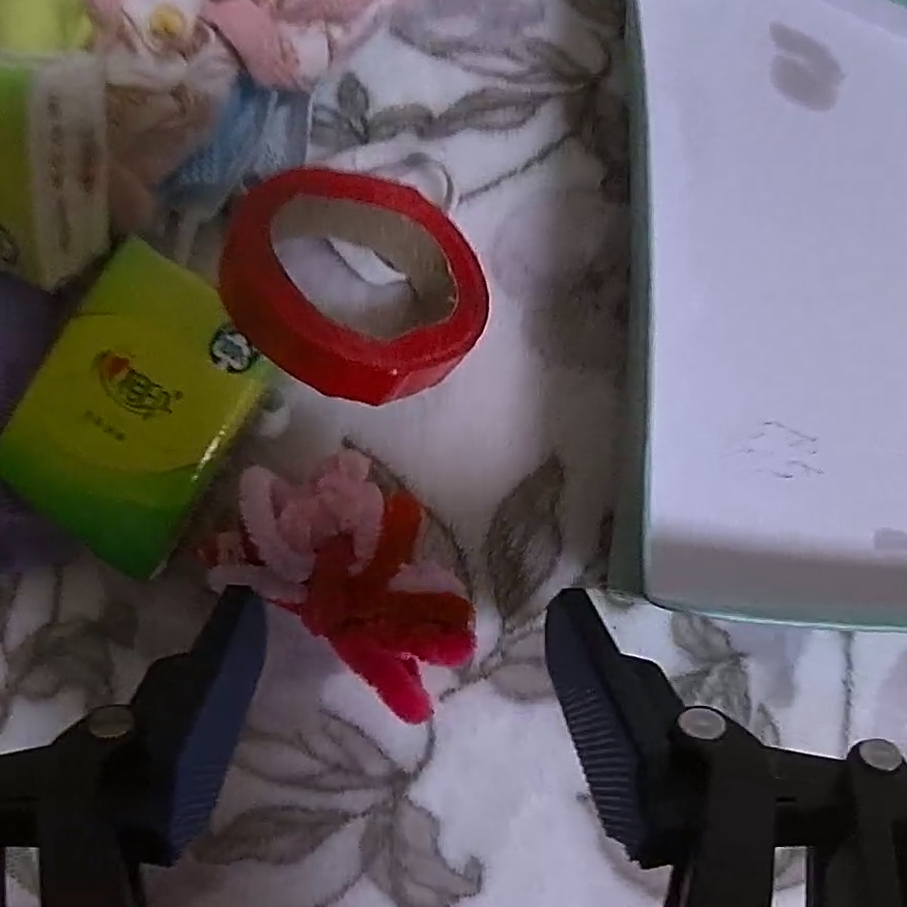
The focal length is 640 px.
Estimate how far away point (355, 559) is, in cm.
12.0
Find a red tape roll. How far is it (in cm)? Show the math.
Pixel: (304, 203)
Endpoints: (222, 256), (486, 317)
Apparent size = sqrt((486 - 222)^2 + (317 - 256)^2) = 271 px
True size ≈ 5.6 cm
Distance from the camera = focal length * true size / apparent size = 640 * 5.6 / 271 = 13.2 cm
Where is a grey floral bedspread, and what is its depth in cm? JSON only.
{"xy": [385, 881], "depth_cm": 12.0}
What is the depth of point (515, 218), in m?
0.153
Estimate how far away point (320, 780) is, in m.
0.127
